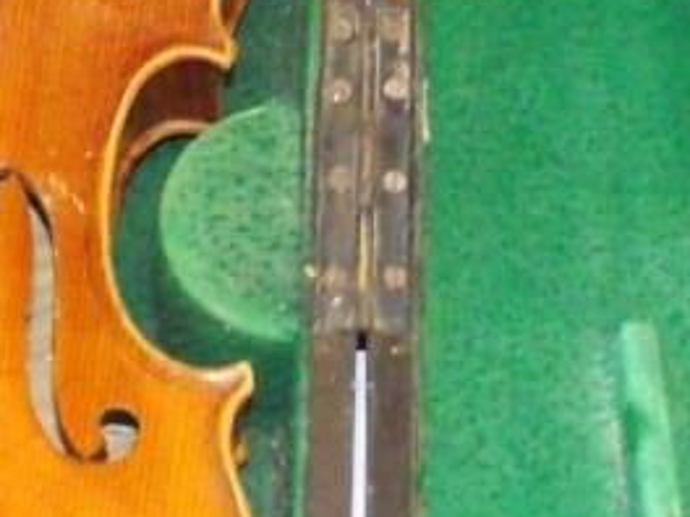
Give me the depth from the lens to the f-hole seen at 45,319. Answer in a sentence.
Seen from the camera, the f-hole seen at 45,319 lies at a depth of 74.8 centimetres.
